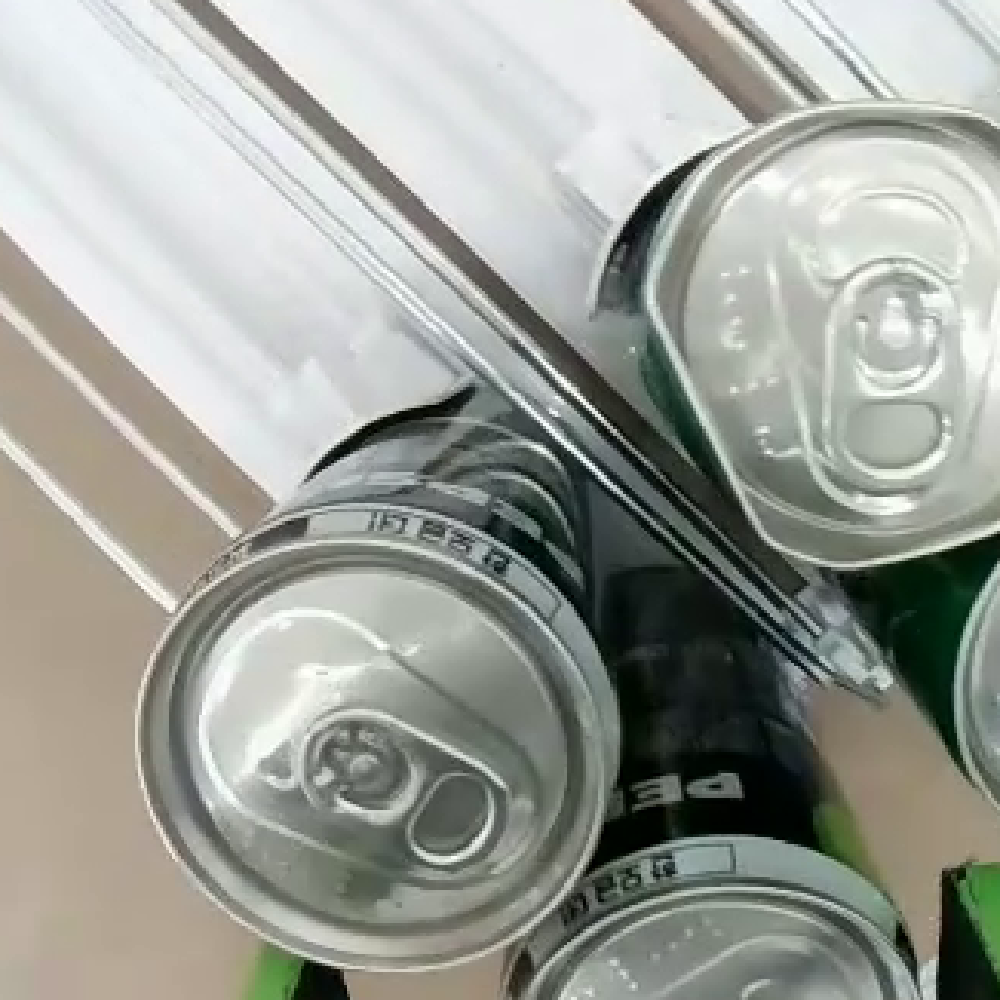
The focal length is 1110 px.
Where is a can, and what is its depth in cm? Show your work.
Position in the image: (381, 703)
Endpoints: (245, 538), (579, 872)
Apparent size = sqrt((579 - 245)^2 + (872 - 538)^2) = 472 px
Real size: about 5.2 cm
Distance = focal length * real size / apparent size = 1110 * 5.2 / 472 = 12.2 cm
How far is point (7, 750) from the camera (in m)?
0.265
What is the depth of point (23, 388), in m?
0.239
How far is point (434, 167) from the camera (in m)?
0.228
